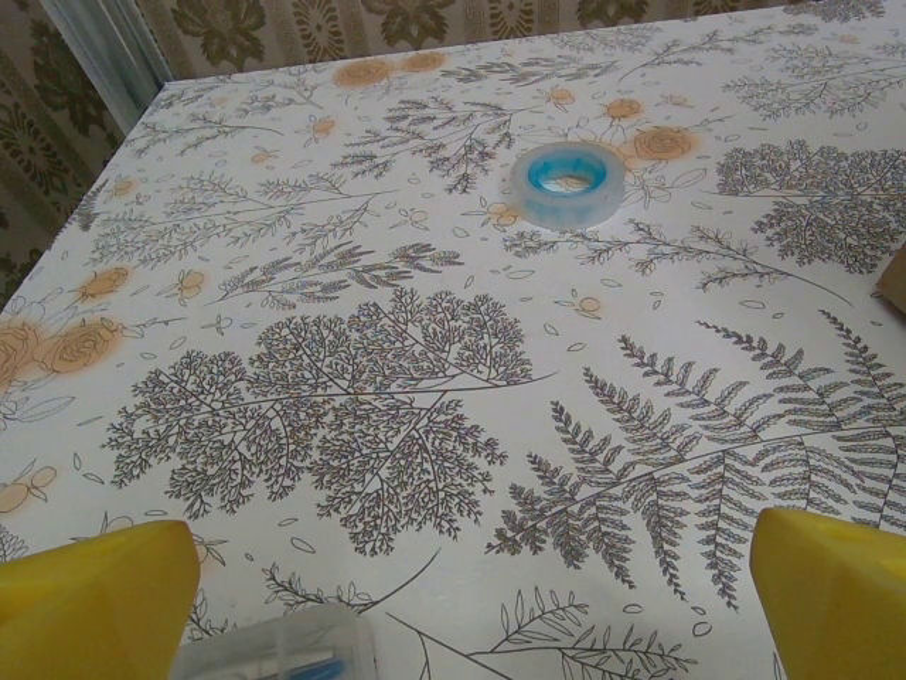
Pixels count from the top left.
Query: Need the left-right offset of the tape roll wrt the fingertips. No need to be exact.
Result: 5 centimeters to the right
Query: How much should the hand move up or down, in its own frame, to line up with the tape roll? No need to be exact.
Result: 3 centimeters up
Query: Tool tip moves 40 centimeters along its heading. Still short of the tape roll afterwards? Return a boolean.
Result: false
